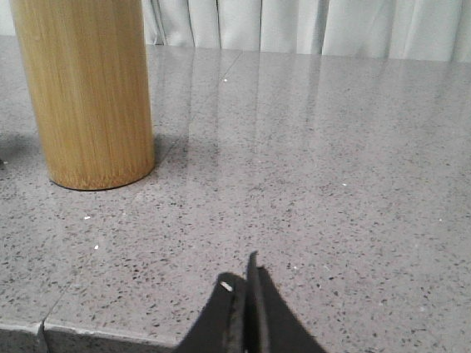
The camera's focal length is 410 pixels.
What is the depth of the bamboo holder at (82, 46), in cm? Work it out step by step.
Physical size ≈ 7.6 cm
Edges: (31, 96), (147, 86)
Size in the image = √((147 − 31)² + (96 − 86)²) = 116 px
Depth = focal length × physical size / size in the image = 410 × 7.6 / 116 = 26.9 cm
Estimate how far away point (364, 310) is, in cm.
20.2
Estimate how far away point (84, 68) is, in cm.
25.4
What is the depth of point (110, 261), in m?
0.23
